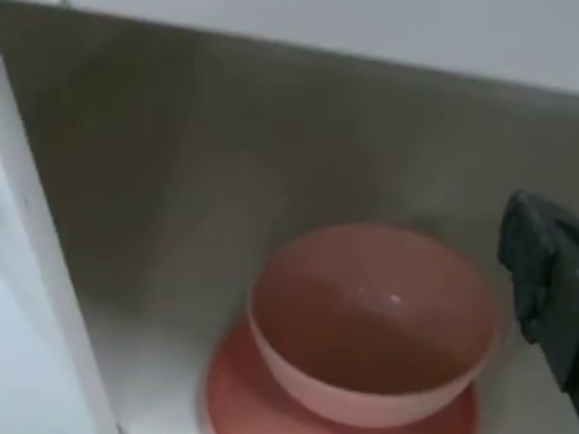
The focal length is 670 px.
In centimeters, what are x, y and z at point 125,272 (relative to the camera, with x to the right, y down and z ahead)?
(-13.1, 4.5, 52.7)

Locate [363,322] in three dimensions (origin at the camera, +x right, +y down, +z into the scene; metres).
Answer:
(0.048, 0.070, 0.448)

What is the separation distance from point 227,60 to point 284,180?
0.226 m

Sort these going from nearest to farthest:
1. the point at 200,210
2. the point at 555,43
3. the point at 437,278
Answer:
1. the point at 555,43
2. the point at 437,278
3. the point at 200,210

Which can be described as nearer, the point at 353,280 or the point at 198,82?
the point at 353,280

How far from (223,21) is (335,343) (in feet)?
1.013

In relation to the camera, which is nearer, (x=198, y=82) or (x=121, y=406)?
(x=121, y=406)

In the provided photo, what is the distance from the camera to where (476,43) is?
0.469 feet

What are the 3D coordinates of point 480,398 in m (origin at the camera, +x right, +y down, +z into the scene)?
(0.116, 0.112, 0.430)

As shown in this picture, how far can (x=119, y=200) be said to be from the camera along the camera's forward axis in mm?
590

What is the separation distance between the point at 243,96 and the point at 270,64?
0.070 m

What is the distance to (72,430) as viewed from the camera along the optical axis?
15.94 inches

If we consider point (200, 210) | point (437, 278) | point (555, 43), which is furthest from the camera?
point (200, 210)

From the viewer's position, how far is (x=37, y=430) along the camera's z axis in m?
0.431

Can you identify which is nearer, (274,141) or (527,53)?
(527,53)

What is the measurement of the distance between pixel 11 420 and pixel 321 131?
14.67 inches

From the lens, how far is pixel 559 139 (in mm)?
623

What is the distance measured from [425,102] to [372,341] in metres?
0.311

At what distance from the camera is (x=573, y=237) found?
115mm

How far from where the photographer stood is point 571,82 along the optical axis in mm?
140

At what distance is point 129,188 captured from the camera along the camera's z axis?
60.1cm

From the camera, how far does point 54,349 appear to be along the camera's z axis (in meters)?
0.346
